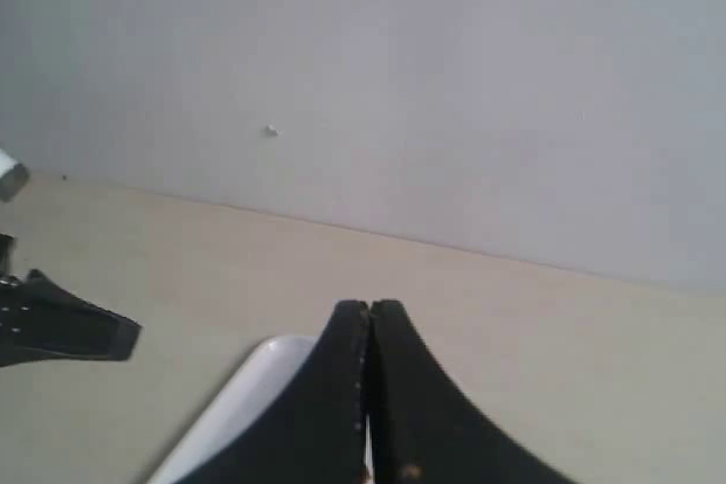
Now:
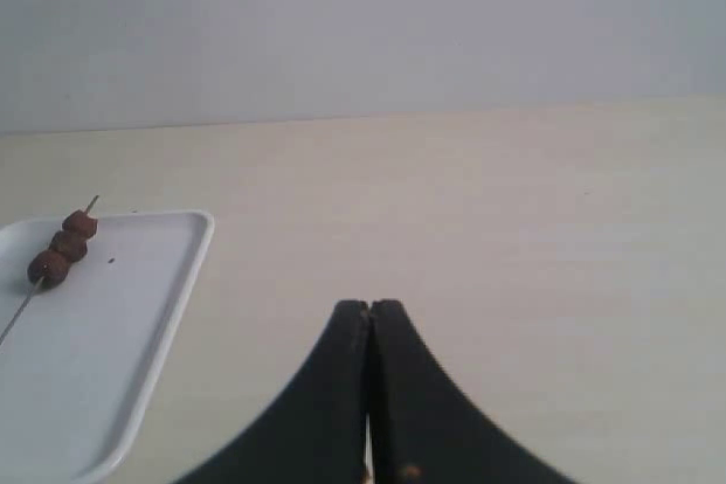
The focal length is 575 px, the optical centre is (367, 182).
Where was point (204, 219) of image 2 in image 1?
hidden
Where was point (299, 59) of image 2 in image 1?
[571, 210]
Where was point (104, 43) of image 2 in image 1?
[381, 159]
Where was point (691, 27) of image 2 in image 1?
out of view
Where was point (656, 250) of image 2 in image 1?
out of view
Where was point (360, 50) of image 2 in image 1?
[645, 216]
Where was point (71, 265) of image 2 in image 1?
hidden
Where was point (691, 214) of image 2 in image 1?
out of view
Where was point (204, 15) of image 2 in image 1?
[481, 152]
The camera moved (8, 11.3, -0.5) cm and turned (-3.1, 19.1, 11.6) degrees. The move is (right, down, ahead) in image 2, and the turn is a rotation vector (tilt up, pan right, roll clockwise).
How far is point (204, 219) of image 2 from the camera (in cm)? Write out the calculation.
In image 1: hidden, so can't triangulate
Depth by eye ≈ 51.3 cm
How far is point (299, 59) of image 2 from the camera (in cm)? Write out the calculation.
In image 1: (571, 210)
Lens distortion: small
Corrected for the turn = (571, 210) rotated by (3.1, -19.1, -11.6) degrees = (371, 158)
Disparity in y = 158 - 59 = 99 px
Pixels from centre = 158 - 182 = -24 px
Depth = (focal length * move down - pixels from centre * move ahead) / disparity = (575 * 11.3 - (-24) * (-0.5)) / 99 = (6497.5 - 12) / 99 = 6485.5 / 99 = 65.5 cm
